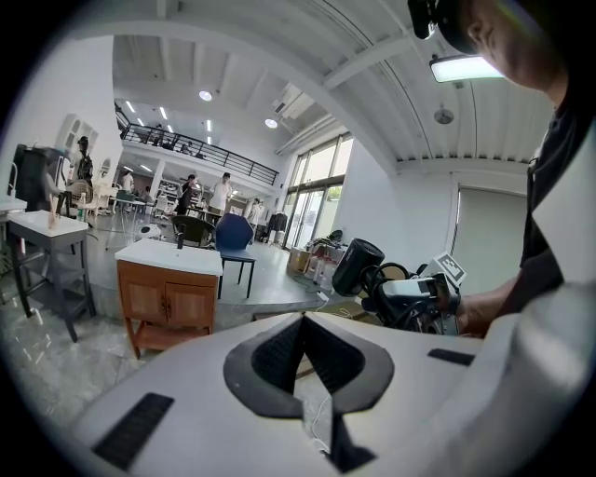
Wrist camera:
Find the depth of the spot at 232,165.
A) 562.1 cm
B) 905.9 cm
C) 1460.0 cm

A) 562.1 cm

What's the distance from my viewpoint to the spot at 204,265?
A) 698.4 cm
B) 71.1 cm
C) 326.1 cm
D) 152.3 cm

B) 71.1 cm

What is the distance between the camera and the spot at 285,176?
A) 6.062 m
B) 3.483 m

A) 6.062 m

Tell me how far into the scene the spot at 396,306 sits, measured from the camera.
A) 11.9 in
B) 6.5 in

B) 6.5 in

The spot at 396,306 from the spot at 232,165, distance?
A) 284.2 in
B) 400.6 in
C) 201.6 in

A) 284.2 in

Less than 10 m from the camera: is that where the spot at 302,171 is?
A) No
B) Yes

B) Yes

